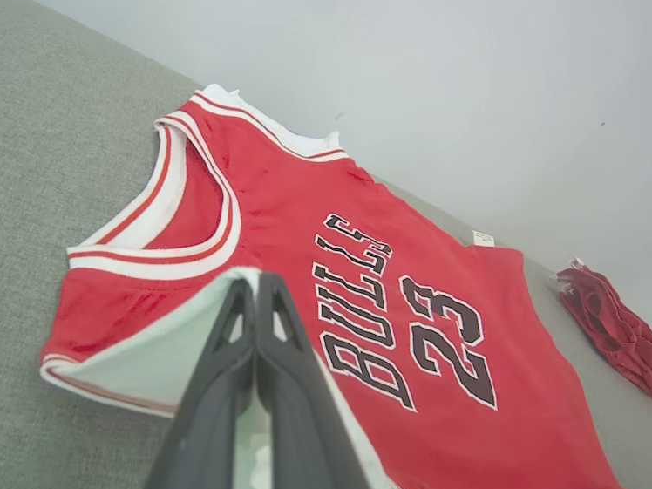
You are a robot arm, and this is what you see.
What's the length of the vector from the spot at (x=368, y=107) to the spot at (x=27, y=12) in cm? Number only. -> 46.0
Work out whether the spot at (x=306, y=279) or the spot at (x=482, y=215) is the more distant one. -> spot at (x=482, y=215)
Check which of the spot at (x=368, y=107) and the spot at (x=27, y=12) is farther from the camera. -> spot at (x=368, y=107)
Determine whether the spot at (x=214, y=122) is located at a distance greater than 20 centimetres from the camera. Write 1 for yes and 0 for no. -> 1
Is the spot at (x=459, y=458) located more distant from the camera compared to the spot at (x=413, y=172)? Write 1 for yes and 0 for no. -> 0
